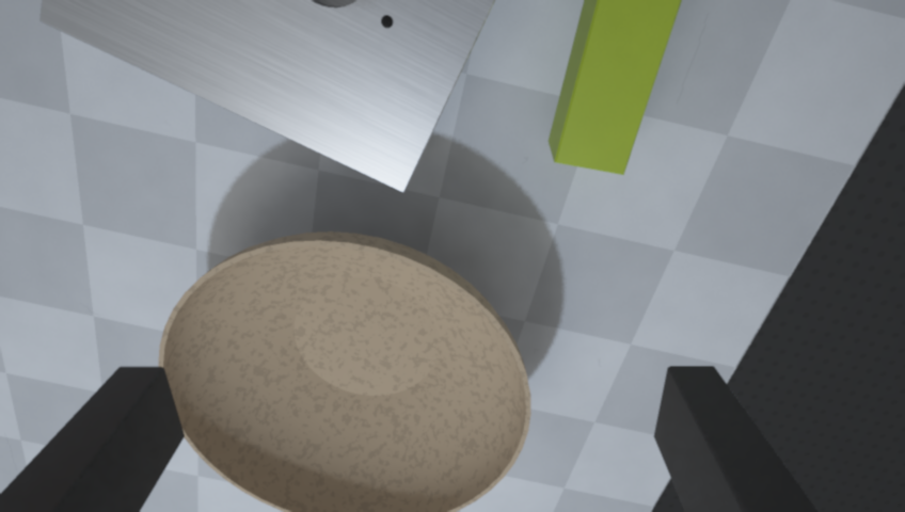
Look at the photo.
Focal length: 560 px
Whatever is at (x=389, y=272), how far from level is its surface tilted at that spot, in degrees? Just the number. 32
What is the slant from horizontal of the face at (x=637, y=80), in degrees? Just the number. 0
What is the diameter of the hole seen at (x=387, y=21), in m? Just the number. 0.004
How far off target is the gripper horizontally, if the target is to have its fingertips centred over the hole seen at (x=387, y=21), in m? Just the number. 0.068
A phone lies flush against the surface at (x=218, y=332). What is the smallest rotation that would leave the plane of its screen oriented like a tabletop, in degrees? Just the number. 48
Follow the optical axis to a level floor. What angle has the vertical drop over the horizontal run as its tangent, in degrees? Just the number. 62
